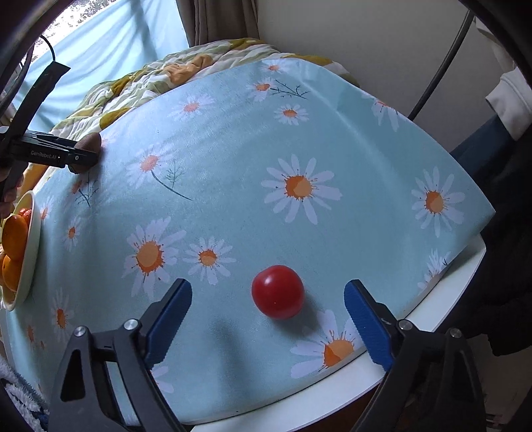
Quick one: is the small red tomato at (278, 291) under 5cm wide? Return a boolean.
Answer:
true
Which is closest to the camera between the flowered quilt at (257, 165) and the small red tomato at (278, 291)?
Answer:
the small red tomato
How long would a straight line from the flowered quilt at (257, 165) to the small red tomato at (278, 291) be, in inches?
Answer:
about 4.4in
